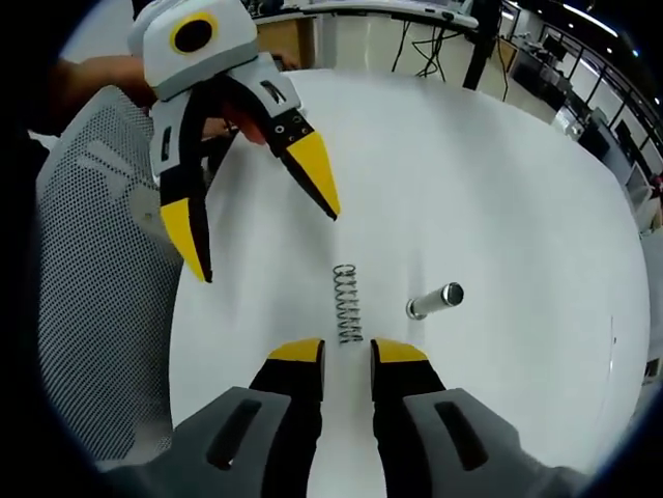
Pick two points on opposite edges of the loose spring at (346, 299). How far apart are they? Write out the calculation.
Actual size ≈ 5.6 cm
Endpoints: (343, 264), (351, 343)
Apparent size = sqrt((351 - 343)^2 + (343 - 264)^2) = 79 px
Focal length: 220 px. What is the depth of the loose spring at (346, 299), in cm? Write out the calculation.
Depth = focal length * actual size / apparent size = 220 * 5.6 / 79 = 15.6 cm
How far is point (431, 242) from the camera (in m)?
0.164
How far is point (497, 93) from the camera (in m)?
1.751
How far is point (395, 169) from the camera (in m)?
0.196
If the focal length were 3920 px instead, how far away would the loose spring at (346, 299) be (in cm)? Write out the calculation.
Depth = focal length * actual size / apparent size = 3920 * 5.6 / 79 = 277.9 cm
